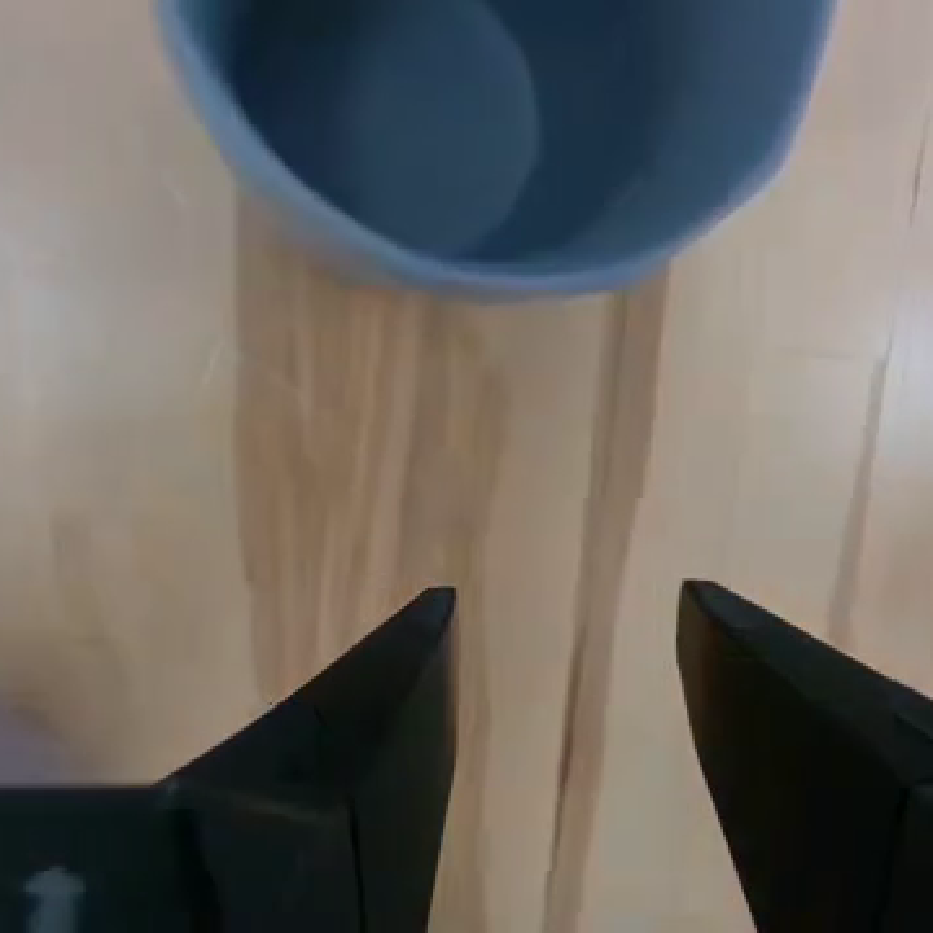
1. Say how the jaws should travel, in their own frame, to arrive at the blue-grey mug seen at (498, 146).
left 0.8 centimetres; up 6.1 centimetres; forward 11.9 centimetres
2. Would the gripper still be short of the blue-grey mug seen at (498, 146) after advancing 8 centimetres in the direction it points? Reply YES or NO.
YES
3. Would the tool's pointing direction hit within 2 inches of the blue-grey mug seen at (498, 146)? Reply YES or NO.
NO
